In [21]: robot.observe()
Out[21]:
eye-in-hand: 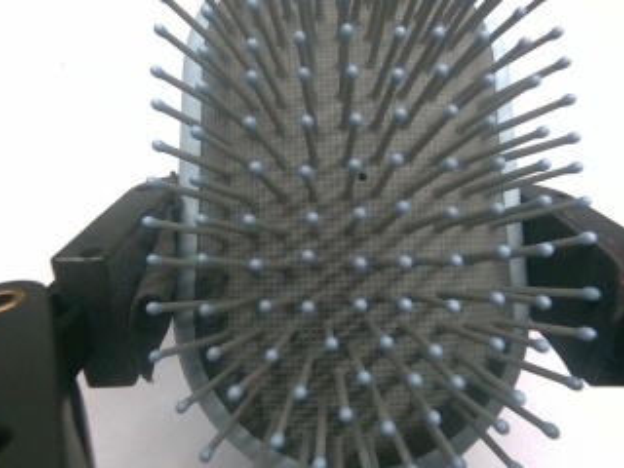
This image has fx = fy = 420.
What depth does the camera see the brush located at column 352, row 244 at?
Approximately 10.0 cm.
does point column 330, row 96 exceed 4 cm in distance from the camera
Yep.
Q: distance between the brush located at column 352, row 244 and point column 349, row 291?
Approximately 1.1 cm.
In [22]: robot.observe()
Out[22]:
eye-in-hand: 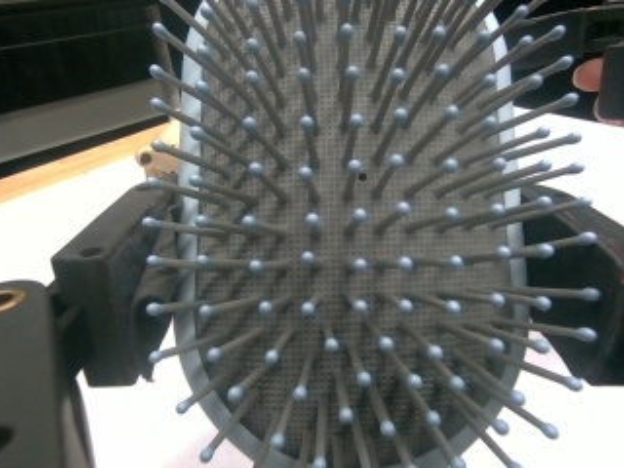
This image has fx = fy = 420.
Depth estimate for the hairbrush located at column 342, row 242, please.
Approximately 10.2 cm.
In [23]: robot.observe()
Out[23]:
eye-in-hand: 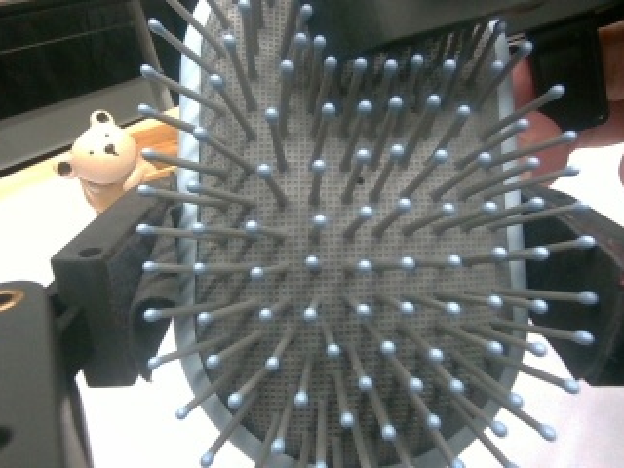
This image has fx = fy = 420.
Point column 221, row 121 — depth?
Approximately 10.8 cm.
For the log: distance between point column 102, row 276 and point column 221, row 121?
Approximately 5.1 cm.
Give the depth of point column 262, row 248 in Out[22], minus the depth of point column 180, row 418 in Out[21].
-4.8 cm.
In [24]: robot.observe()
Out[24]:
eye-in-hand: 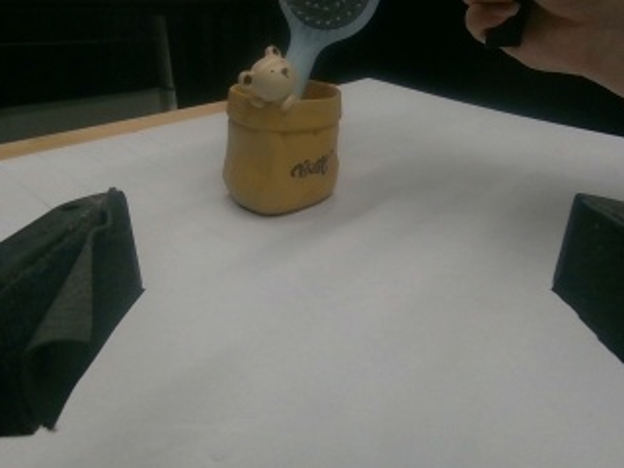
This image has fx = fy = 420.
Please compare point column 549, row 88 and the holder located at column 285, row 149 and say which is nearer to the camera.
The holder located at column 285, row 149.
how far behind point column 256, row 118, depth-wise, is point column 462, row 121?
Approximately 29.9 cm.
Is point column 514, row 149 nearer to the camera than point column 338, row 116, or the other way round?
Point column 338, row 116.
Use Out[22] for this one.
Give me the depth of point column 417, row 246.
Approximately 10.4 cm.
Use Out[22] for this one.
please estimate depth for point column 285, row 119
Approximately 11.1 cm.
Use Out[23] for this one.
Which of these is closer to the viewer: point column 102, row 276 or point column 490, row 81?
Point column 102, row 276.
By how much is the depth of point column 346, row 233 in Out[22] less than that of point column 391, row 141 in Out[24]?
46.6 cm.
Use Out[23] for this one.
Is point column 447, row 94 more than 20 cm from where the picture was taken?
Nope.
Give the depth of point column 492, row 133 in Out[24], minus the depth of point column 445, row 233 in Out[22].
51.8 cm.
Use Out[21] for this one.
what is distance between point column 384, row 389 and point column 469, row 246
Approximately 3.9 cm.
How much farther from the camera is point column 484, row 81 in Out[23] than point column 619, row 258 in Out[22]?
2.7 cm.
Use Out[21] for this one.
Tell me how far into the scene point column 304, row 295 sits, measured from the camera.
Approximately 9.7 cm.
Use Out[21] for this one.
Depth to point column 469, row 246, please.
Approximately 10.1 cm.
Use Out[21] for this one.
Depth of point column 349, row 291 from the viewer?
Approximately 9.9 cm.
